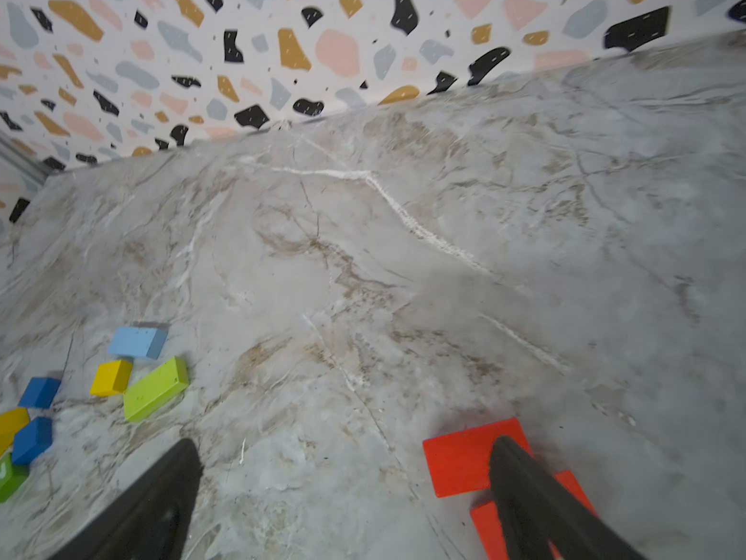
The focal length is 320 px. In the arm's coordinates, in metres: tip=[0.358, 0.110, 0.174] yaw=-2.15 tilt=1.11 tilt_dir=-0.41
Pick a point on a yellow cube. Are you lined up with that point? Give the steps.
Yellow cube: pixel (111, 379)
Spot straight below the gripper: (418, 485)
Offset right in the image ≈ -0.299 m
Offset up in the image ≈ 0.092 m
Image right, in the arm's axes = (cos(yaw), sin(yaw)) = (cos(-2.15), sin(-2.15)) = (-0.547, -0.837)
Image up, in the arm's axes = (-sin(yaw), cos(yaw)) = (0.837, -0.547)
Move = offset right · image right + offset up · image up = -0.299 · (-0.547, -0.837) + 0.092 · (0.837, -0.547) = (0.241, 0.200) m
Target = tip + move = (0.358, 0.110) + (0.241, 0.200) = (0.599, 0.310) m
Distance to move = √(0.241² + 0.200²) = 0.313 m
Lined up (within 0.02 m)? 0.313 ≥ 0.02, so no
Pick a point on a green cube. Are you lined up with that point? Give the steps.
Green cube: pixel (6, 475)
Spot straight below the gripper: (418, 485)
Offset right in the image ≈ -0.396 m
Offset up in the image ≈ 0.015 m
Image right, in the arm's axes = (cos(yaw), sin(yaw)) = (cos(-2.15), sin(-2.15)) = (-0.547, -0.837)
Image up, in the arm's axes = (-sin(yaw), cos(yaw)) = (0.837, -0.547)
Move = offset right · image right + offset up · image up = -0.396 · (-0.547, -0.837) + 0.015 · (0.837, -0.547) = (0.229, 0.323) m
Target = tip + move = (0.358, 0.110) + (0.229, 0.323) = (0.587, 0.433) m
Distance to move = √(0.229² + 0.323²) = 0.396 m
Lined up (within 0.02 m)? 0.396 ≥ 0.02, so no
